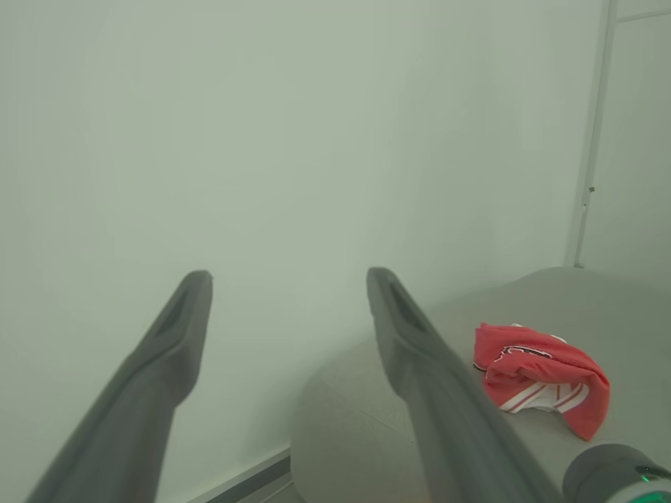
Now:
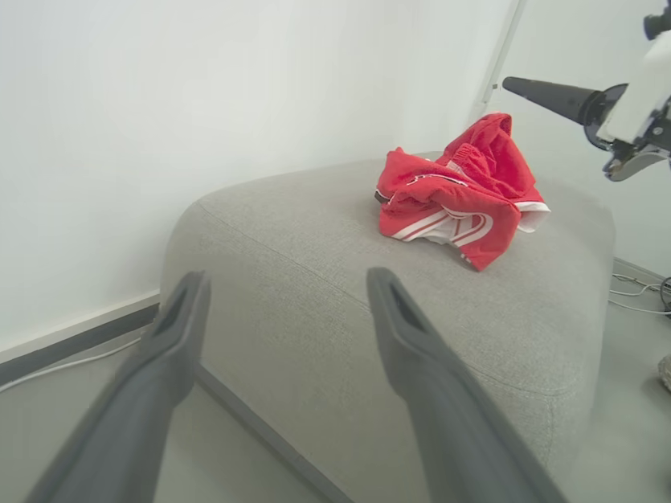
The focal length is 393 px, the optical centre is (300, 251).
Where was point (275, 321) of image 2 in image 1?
[398, 494]
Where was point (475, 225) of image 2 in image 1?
[573, 390]
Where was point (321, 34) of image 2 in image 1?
[402, 207]
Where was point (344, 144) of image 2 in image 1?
[439, 282]
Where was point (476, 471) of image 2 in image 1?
on the gripper
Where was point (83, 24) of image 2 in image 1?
[226, 258]
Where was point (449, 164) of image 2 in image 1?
[535, 337]
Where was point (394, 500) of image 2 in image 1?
out of view
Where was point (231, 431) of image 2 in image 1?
out of view
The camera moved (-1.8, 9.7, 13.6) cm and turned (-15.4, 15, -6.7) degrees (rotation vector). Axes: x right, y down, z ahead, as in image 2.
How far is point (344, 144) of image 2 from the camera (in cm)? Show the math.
Same point in image 1: (439, 282)
Lens distortion: small
Without the rotation = (439, 282) rotated by (15.4, -15, 6.7) degrees = (333, 186)
Parallax in y = 186 - 144 = 42 px
Pixels from centre = 186 - 251 = -65 px
Depth = (focal length * move down - pixels from centre * move ahead) / parallax = (393 * 9.7 - (-65) * 13.6) / 42 = (3812.1 - (-884)) / 42 = 4696.1 / 42 = 111.8 cm
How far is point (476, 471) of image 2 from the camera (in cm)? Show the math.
Same point in image 1: it moves with the camera, so can't triangulate
Estimated depth: about 5.8 cm
